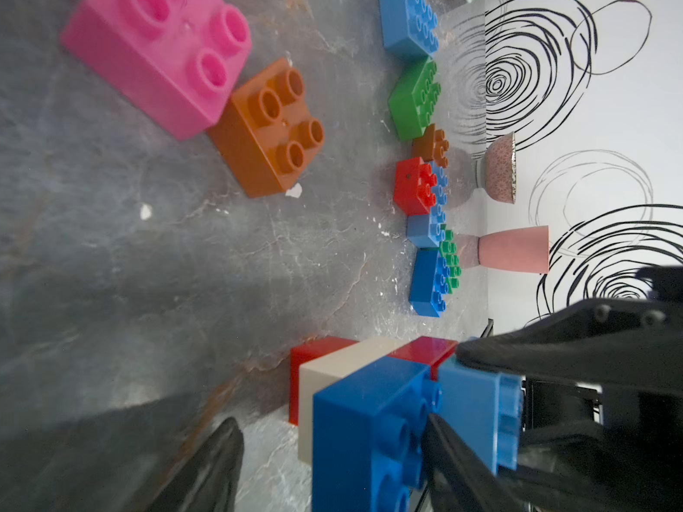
How much farther than the surface at x=180, y=198 is the surface at x=609, y=184 from the camera? Say it as you would aloud. -> five hundred two millimetres
How much farther than the surface at x=126, y=144 is the surface at x=474, y=420 from the camera? Say it as you would aloud. -> twenty-three millimetres
Between the surface at x=192, y=135 and the surface at x=173, y=307, how far is it? Say it as you would aloud. -> forty-eight millimetres
Say the depth of the surface at x=173, y=307. Say it as you would aloud. -> eighty-five millimetres
the camera and the surface at x=192, y=135 more than 60 millimetres apart? -> yes
Please tell me the depth of the surface at x=115, y=287 as seen from the camera. Say it as you would aloud. -> seventy-three millimetres
From the surface at x=474, y=420, how far is the surface at x=115, y=287? Say it as you would aloud. -> one hundred fifteen millimetres
distance the surface at x=126, y=144 and the surface at x=180, y=198
Say it as you would aloud. -> eighteen millimetres
